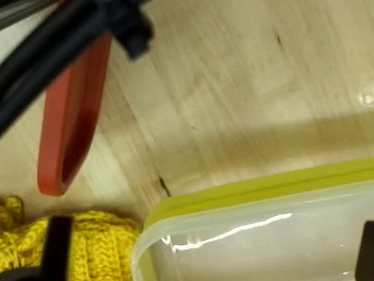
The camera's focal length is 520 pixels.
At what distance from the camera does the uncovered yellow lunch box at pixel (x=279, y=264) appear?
0.394 metres
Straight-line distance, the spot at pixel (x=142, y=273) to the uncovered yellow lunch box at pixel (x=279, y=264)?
0.118 metres
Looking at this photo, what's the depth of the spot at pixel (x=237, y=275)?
0.396 metres
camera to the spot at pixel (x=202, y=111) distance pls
0.358 metres
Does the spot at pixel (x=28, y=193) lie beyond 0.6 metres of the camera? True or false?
false
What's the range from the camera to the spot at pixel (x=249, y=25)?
0.343 metres
